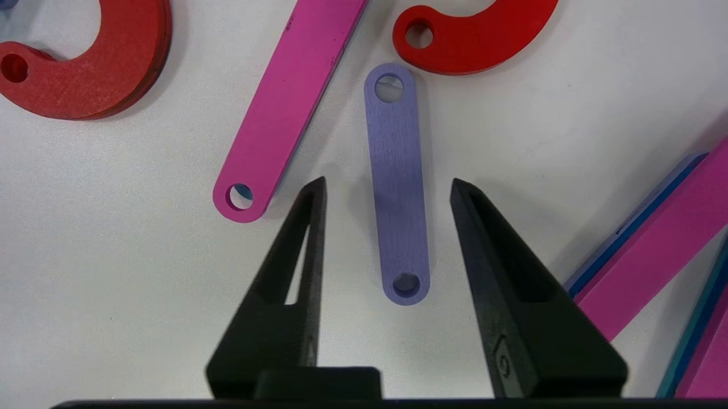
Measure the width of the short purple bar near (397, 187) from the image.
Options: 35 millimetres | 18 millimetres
18 millimetres
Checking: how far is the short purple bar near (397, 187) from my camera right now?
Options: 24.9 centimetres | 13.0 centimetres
13.0 centimetres
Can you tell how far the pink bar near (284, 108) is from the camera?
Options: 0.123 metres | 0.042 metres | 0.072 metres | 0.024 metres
0.123 metres
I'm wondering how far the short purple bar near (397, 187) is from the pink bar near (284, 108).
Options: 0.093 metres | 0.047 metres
0.047 metres
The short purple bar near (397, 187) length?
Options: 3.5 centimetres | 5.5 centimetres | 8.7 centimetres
8.7 centimetres
